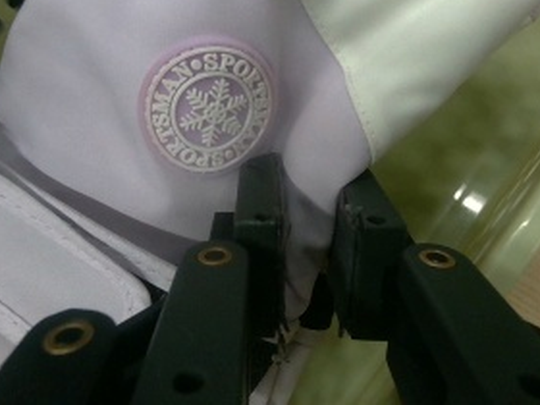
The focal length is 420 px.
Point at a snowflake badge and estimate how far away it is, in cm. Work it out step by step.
Position in the image: (207, 91)
Edges: (143, 108), (270, 108)
Size in pixels = 270 - 143 = 127 px
Physical size: about 2.8 cm
Distance from the camera = focal length * physical size / size in pixels = 420 * 2.8 / 127 = 9.3 cm
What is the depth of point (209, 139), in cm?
9.4
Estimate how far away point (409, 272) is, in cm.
7.0
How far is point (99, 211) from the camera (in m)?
0.095
